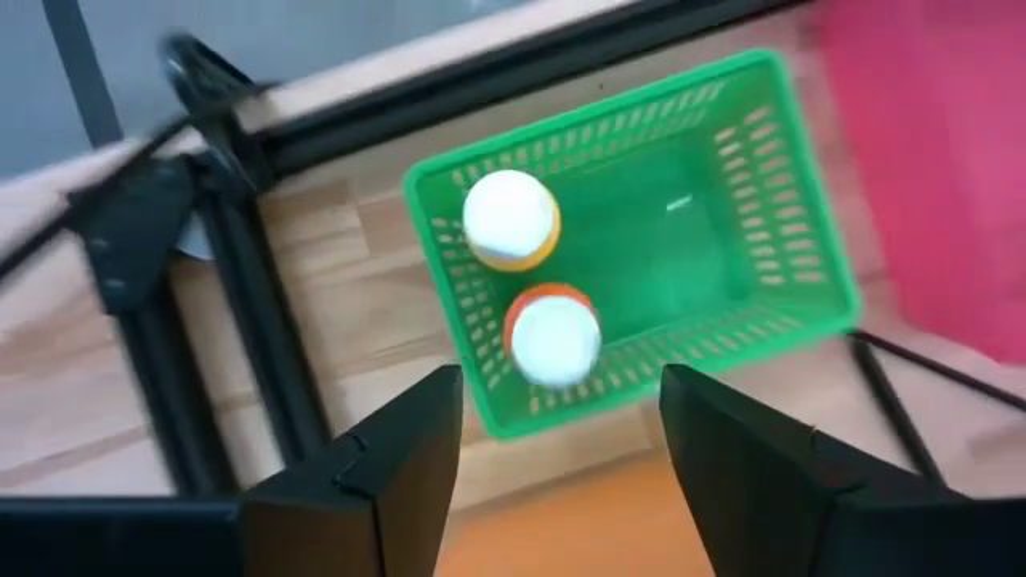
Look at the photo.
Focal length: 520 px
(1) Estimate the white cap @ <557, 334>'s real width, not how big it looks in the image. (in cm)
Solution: 2.7 centimeters.
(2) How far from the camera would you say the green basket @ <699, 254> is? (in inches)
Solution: 9.9 inches.
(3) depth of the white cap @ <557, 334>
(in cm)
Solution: 15.6 centimeters.
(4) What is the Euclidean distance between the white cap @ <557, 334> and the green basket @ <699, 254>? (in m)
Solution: 0.127 meters.
